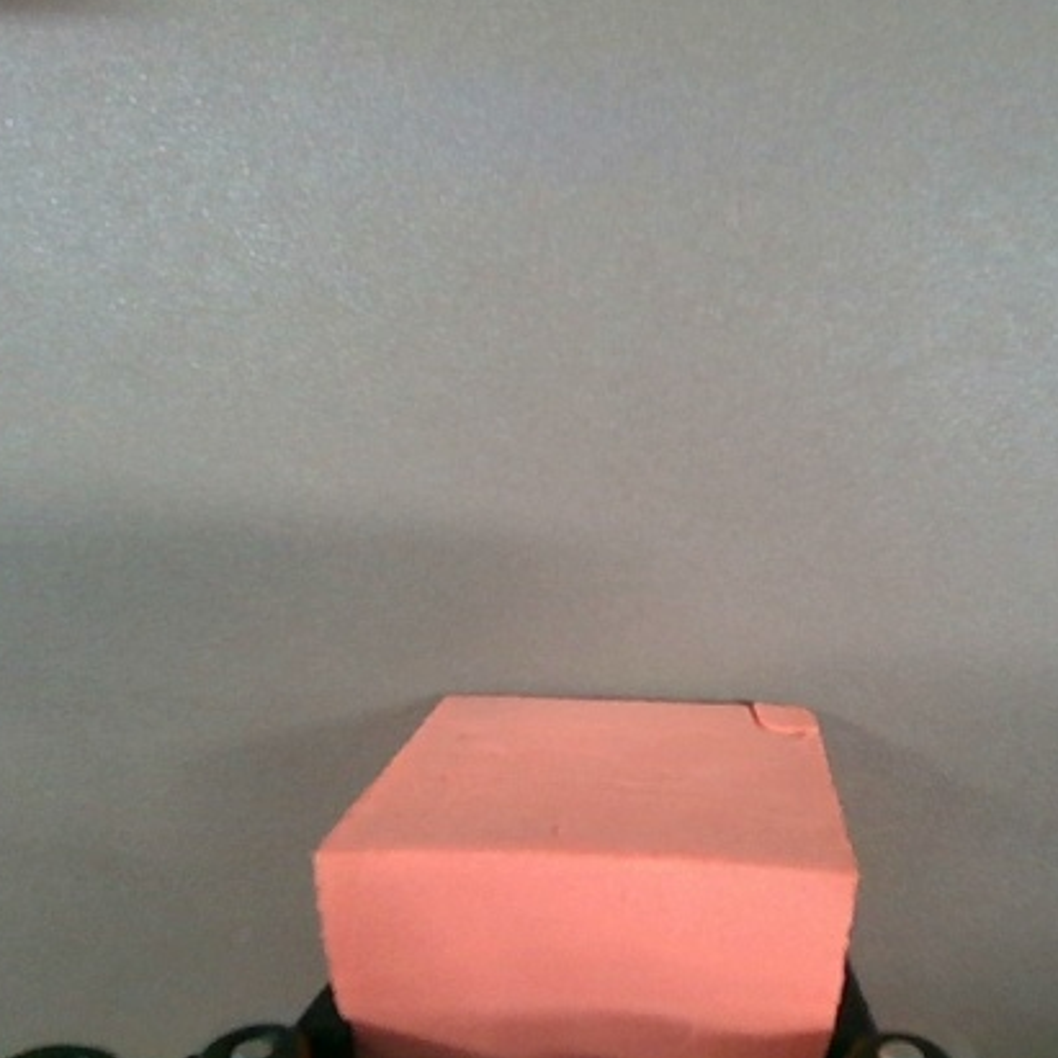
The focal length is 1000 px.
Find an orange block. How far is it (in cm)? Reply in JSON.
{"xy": [585, 899], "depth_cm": 11.1}
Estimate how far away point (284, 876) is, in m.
0.178
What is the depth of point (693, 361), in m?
0.163
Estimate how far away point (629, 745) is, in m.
0.146
